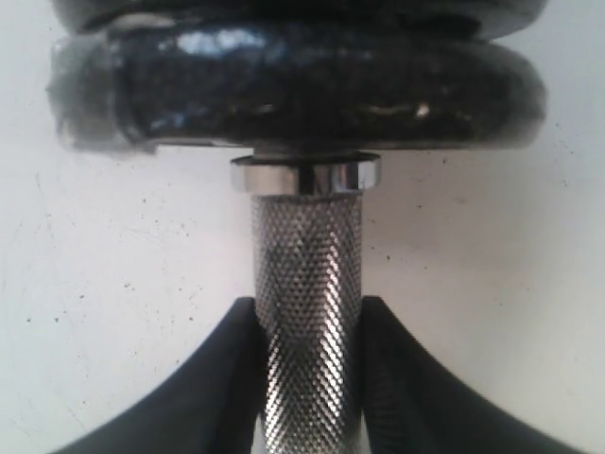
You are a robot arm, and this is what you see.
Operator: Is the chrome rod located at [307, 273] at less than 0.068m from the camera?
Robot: No
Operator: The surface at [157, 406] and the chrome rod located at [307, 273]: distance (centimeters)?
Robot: About 3.5cm
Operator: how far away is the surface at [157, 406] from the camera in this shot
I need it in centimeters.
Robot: About 7.1cm
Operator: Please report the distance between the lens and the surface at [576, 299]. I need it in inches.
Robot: About 6.1in
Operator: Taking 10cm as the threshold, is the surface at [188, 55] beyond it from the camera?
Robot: No
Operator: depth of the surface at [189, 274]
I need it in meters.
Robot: About 0.159m
